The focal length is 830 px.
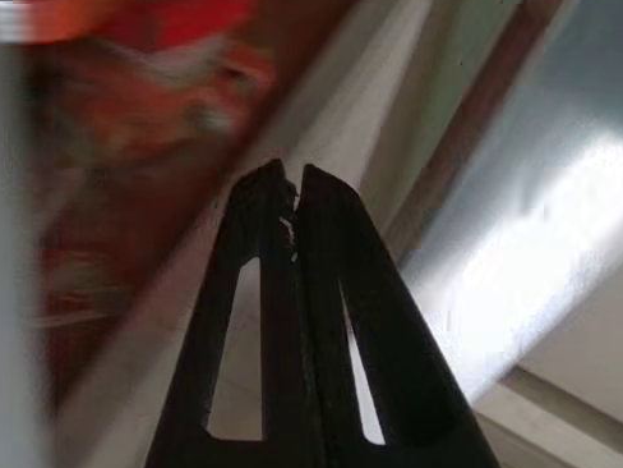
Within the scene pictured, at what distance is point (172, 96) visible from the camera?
1.230ft

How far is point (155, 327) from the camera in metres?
0.367

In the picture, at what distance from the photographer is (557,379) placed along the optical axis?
125.8 cm

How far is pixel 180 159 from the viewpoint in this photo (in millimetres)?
404

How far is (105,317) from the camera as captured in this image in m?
0.361

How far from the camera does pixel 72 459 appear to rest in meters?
0.324

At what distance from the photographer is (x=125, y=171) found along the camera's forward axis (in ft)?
1.290

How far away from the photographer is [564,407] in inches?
50.77

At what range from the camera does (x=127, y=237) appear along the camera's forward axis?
38.4cm
